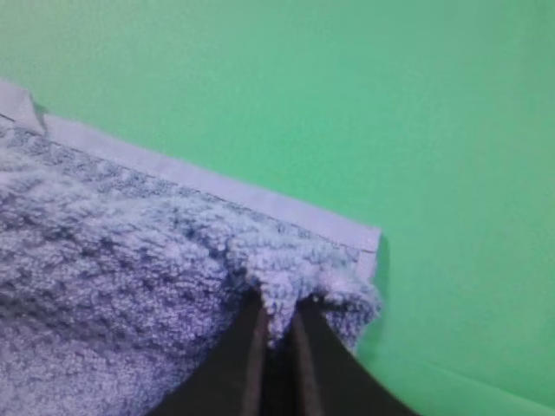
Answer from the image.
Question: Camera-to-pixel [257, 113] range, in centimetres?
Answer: about 20.8 centimetres

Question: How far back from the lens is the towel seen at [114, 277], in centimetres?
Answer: about 14.2 centimetres

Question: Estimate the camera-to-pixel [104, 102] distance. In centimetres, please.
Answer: about 20.4 centimetres

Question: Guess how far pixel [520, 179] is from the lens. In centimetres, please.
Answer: about 20.9 centimetres

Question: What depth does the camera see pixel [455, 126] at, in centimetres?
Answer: about 21.3 centimetres

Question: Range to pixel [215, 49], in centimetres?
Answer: about 21.4 centimetres

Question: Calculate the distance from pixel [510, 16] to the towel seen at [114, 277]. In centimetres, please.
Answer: about 23.5 centimetres

